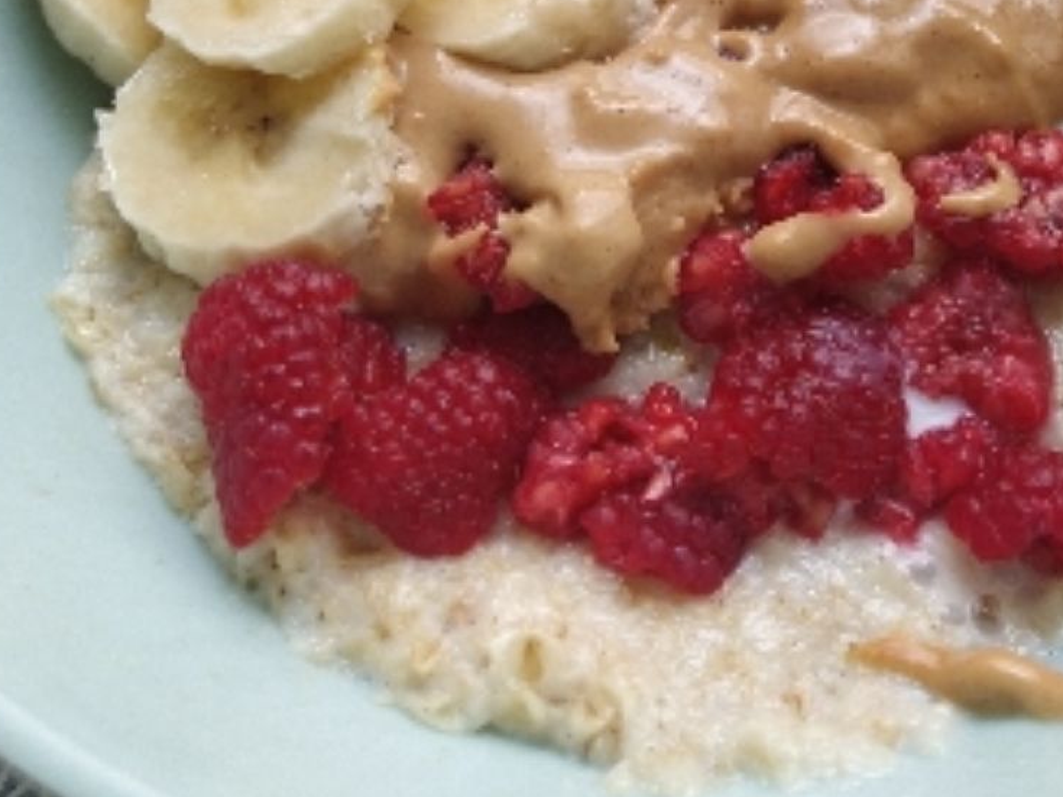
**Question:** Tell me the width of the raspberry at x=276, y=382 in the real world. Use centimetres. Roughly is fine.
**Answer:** Just about 2 cm.

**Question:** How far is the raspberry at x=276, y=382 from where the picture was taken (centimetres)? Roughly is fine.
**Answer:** 28 cm.

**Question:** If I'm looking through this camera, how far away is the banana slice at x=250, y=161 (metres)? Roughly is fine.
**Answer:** The depth is 0.30 m.

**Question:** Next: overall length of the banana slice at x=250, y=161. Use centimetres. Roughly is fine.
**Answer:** Somewhere around 3 cm.

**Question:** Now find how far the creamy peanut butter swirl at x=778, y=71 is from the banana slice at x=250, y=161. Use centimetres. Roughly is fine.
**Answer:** Roughly 5 cm in a straight line.

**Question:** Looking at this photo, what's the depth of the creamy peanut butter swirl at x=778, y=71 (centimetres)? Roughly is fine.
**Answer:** It's 30 cm away.

